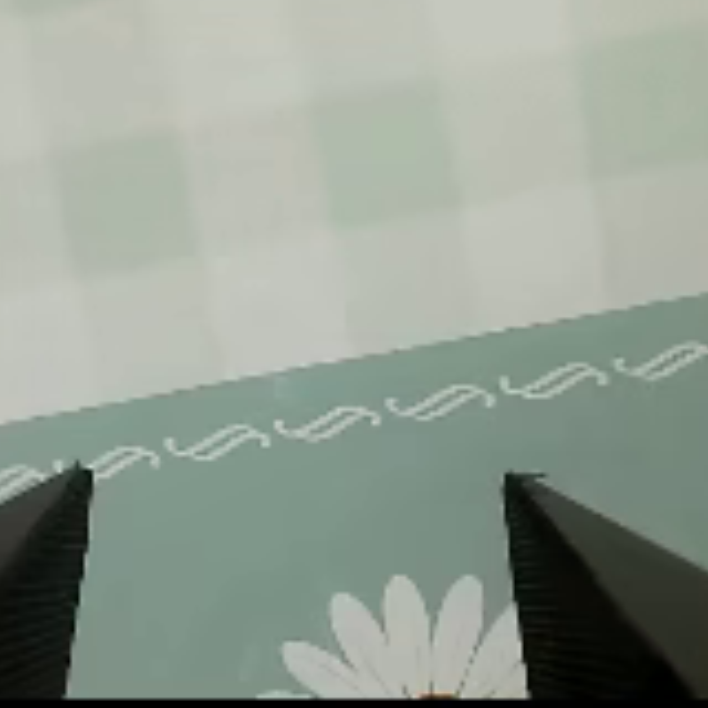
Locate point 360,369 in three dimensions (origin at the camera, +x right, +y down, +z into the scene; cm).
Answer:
(0.2, 0.5, 32.1)

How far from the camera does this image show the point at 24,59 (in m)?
0.303

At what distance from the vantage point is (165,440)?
324 mm

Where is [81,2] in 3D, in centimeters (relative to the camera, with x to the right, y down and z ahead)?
(-7.8, -10.1, 30.1)

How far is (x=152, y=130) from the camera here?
0.307 meters

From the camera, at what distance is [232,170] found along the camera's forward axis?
1.017ft

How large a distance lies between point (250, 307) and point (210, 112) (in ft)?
0.191

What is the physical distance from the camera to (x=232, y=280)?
0.316m

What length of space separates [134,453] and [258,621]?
0.217 ft

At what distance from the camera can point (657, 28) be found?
30.5 cm

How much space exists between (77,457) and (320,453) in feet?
0.245

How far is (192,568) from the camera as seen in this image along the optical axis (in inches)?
13.05

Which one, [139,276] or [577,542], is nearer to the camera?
[577,542]

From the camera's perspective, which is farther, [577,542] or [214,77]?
[214,77]

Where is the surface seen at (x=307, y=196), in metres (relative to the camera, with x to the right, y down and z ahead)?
(-0.014, -0.046, 0.312)

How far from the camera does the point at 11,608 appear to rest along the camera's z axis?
0.092 meters

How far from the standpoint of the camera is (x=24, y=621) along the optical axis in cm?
9.6

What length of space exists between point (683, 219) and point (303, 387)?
0.123 m

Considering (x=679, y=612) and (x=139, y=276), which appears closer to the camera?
(x=679, y=612)

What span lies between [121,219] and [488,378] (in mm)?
119

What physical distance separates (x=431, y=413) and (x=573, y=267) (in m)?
0.060
